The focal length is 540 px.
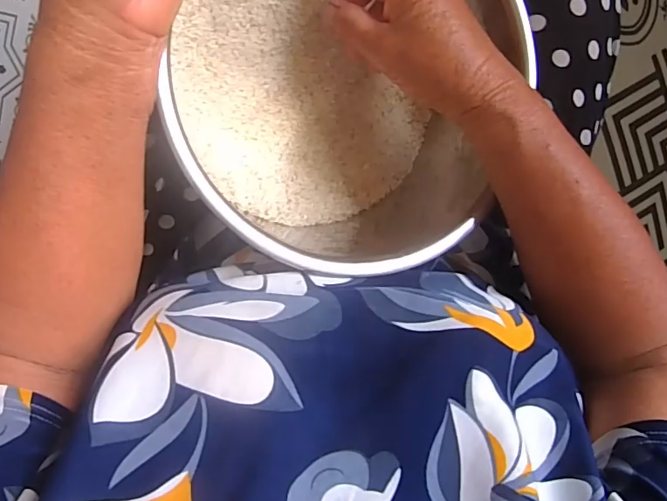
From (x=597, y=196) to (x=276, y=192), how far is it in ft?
0.69

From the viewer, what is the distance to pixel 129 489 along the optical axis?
190 millimetres

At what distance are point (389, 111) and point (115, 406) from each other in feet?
0.98

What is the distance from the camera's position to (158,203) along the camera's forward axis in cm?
38.4

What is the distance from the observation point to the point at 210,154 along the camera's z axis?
0.34 meters

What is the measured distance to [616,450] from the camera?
0.23 m

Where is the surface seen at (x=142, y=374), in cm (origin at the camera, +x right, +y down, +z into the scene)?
(-8.2, 5.6, 22.3)

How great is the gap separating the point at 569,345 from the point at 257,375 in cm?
17.7

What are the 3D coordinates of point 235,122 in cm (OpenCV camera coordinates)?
(-6.3, -8.4, 34.1)

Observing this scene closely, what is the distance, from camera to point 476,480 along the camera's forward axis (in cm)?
20.6

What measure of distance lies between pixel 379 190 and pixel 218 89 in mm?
145

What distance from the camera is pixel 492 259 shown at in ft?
1.22

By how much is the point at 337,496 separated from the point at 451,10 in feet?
0.81

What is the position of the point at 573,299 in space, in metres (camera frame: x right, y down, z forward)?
(0.136, 0.030, 0.281)

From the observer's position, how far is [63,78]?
0.19m

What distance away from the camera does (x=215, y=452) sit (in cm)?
20.8

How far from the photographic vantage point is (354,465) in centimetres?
21.7
